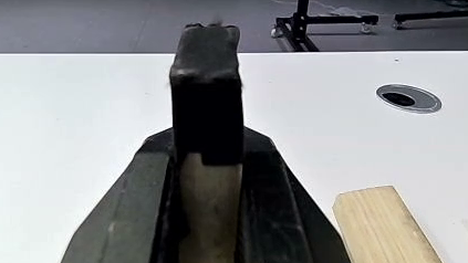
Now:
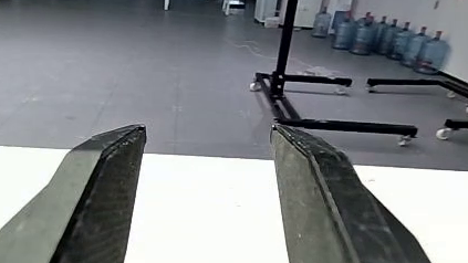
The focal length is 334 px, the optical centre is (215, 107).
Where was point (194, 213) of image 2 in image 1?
hidden
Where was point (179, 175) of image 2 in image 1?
hidden
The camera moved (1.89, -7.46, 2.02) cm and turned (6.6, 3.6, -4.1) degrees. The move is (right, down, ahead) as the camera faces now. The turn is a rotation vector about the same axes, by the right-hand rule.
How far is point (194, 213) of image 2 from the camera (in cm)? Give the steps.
Same point in image 1: hidden, so can't triangulate
Depth ≈ 29.8 cm
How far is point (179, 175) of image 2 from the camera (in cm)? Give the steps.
Same point in image 1: hidden, so can't triangulate
Depth ≈ 34.3 cm
